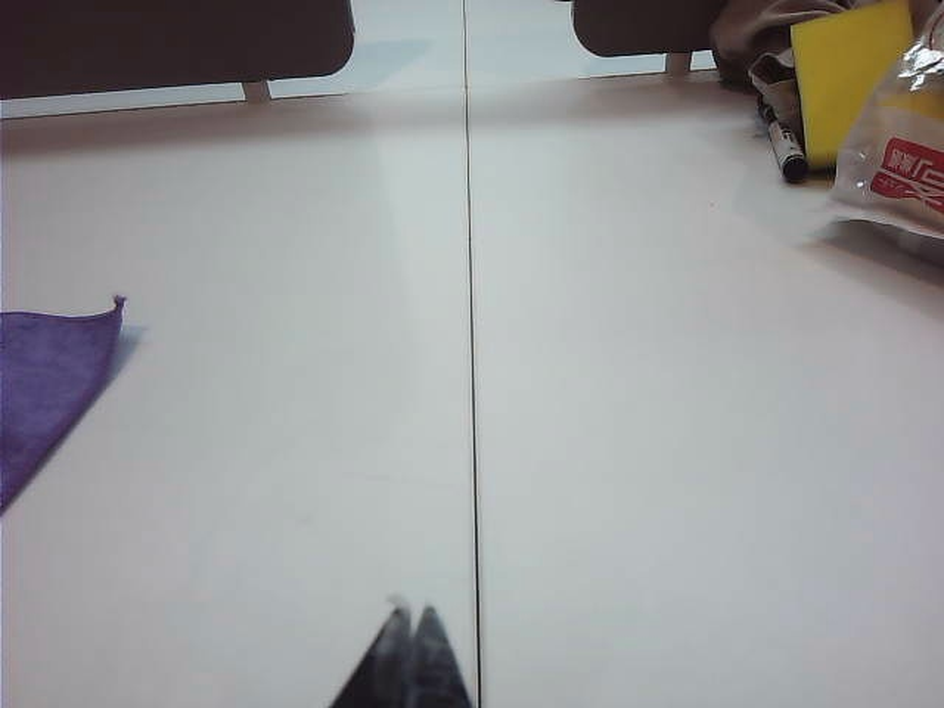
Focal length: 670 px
how far ahead along the gripper direction is the plastic bag located at (x=890, y=168)
=> 29.4 cm from the fingertips.
Does the cloth located at (x=53, y=357) lie on the left-hand or right-hand side of the gripper?
=> I'd say left.
I need the approach-axis distance from the fingertips to the cloth located at (x=53, y=357).
=> I'd say 21.8 cm.
Need the left-right offset of the plastic bag located at (x=890, y=168) wrt the fingertips.
=> About 21.8 cm to the right.
